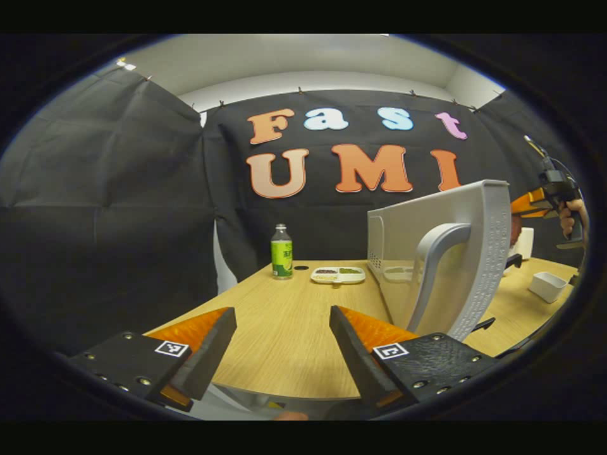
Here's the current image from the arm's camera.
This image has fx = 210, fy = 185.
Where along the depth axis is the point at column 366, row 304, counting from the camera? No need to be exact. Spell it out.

Three hundred ninety-one millimetres

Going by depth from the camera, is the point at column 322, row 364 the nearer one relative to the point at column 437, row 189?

Yes

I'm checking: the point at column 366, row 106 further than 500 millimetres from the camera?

Yes

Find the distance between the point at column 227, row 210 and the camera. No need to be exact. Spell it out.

One thousand seventy-six millimetres

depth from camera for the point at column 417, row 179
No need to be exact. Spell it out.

Nine hundred six millimetres

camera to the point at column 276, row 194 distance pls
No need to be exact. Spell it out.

One thousand seventeen millimetres

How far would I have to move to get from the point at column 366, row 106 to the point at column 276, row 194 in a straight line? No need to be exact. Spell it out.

Eight hundred thirty-six millimetres

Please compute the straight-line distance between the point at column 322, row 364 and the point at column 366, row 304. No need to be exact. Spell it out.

Two hundred twenty-four millimetres

